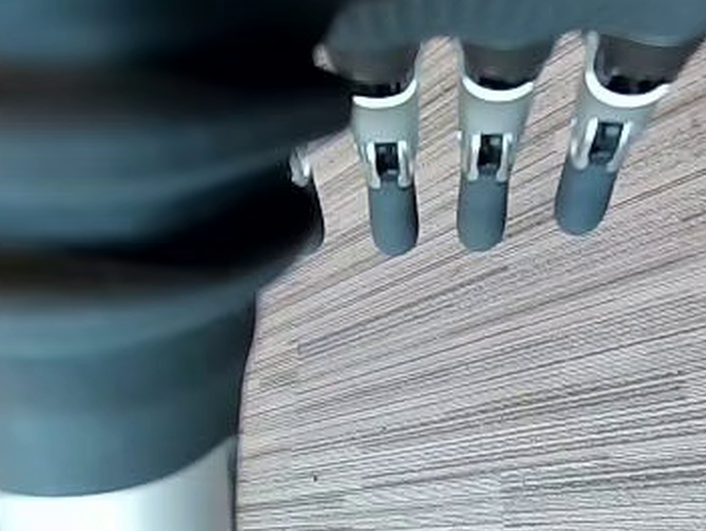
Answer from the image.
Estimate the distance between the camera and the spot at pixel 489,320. 842mm from the camera.
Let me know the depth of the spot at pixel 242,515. The camera is 1112mm from the spot at pixel 242,515.
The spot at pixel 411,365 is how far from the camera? Maybe 922mm.
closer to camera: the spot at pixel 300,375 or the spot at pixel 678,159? I'd say the spot at pixel 678,159.
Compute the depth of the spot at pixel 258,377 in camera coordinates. The spot at pixel 258,377 sits about 1200mm away.
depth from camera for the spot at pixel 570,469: It's 700mm away.
